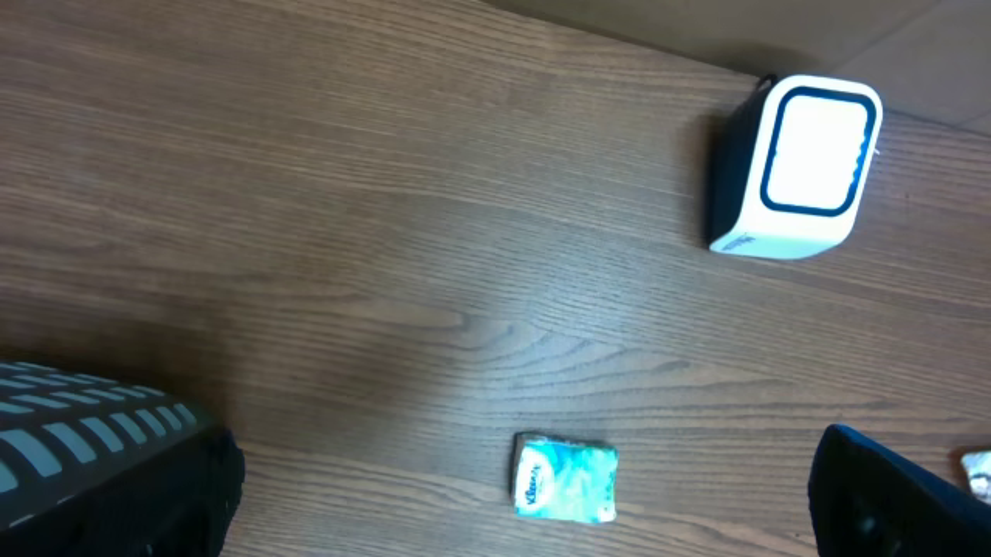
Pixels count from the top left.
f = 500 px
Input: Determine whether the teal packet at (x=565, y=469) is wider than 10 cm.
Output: no
